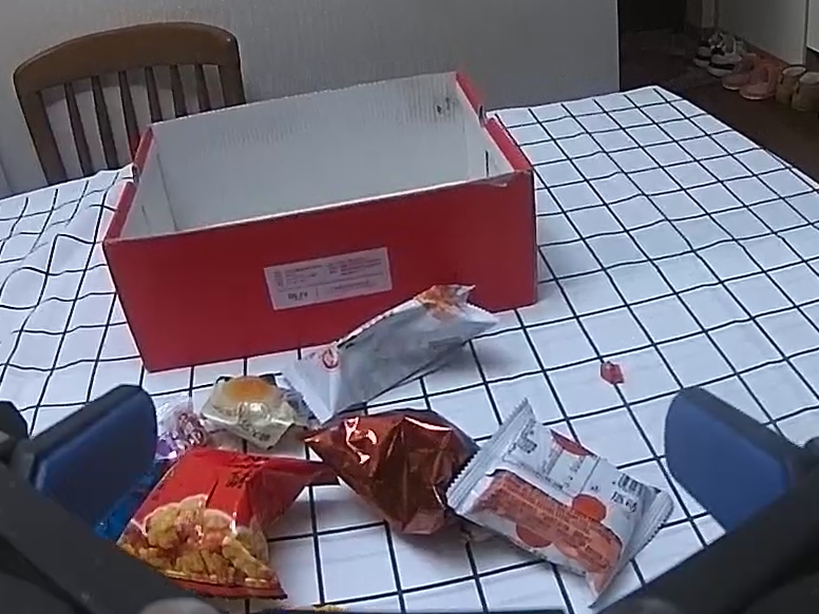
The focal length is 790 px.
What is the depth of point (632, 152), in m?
0.736
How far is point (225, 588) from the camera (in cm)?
32.0
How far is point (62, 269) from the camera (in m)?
0.652
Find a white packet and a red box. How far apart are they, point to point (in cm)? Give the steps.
White packet: pixel (417, 331), depth ~ 47.2 cm
Red box: pixel (264, 227), depth ~ 47.1 cm
Gap in the image plane ~ 11.2 cm
Depth gap = 47.2 - 47.1 = 0.1 cm
Straight-line distance = sqrt(gap in the image plane**2 + depth gap**2) = sqrt(11.2**2 + 0.1**2) = 11.2 cm
